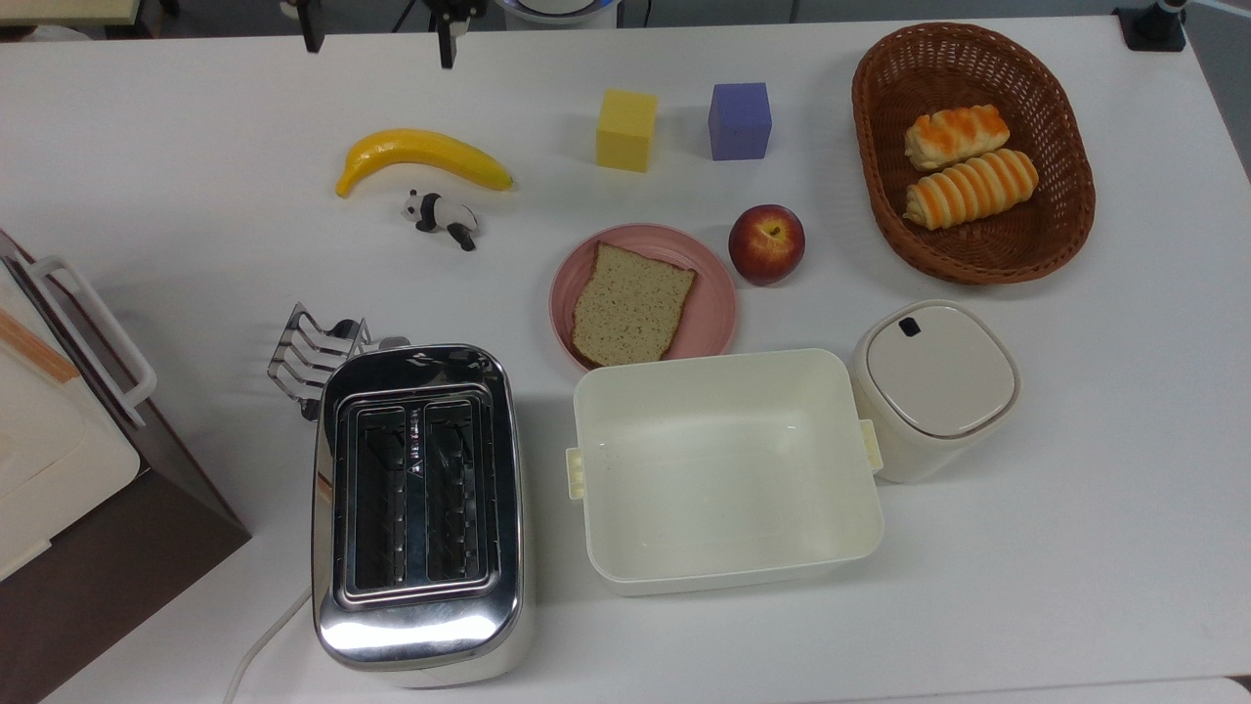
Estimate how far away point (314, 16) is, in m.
0.59
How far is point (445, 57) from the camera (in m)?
0.60
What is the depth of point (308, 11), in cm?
58.1
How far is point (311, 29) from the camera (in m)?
0.59
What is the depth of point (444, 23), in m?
0.58
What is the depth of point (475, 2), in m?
0.56
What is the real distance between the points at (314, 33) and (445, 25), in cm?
9.5
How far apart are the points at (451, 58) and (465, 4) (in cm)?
4.8
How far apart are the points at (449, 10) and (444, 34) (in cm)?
2.0
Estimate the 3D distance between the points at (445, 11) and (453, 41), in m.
0.03
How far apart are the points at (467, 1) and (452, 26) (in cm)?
2.7
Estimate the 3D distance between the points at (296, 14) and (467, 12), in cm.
11.9
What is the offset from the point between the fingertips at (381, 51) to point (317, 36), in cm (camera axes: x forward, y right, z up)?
-0.8, -4.2, 0.7
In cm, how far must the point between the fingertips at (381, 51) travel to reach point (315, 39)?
4.4
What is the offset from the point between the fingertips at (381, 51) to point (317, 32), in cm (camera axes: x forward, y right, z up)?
-0.9, -4.2, 1.0
